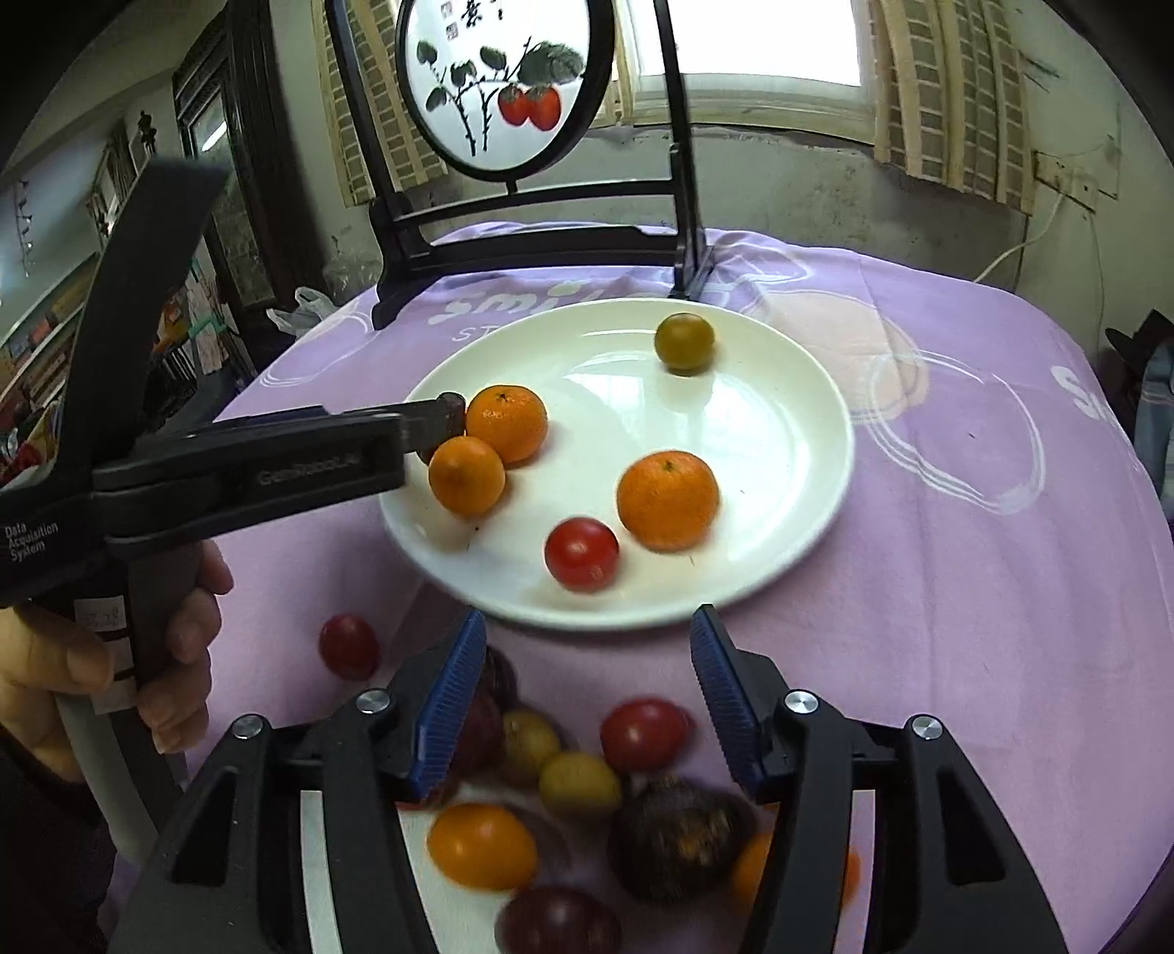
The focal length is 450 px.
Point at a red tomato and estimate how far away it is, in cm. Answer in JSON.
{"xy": [580, 548], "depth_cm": 17.7}
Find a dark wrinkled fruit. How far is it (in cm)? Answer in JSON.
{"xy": [674, 842], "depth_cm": 10.7}
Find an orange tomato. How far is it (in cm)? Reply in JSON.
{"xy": [478, 846], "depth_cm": 10.9}
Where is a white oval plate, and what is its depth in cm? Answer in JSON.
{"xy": [764, 415], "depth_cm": 24.8}
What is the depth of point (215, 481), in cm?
7.6
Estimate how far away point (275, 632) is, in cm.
20.5
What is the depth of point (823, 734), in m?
0.064
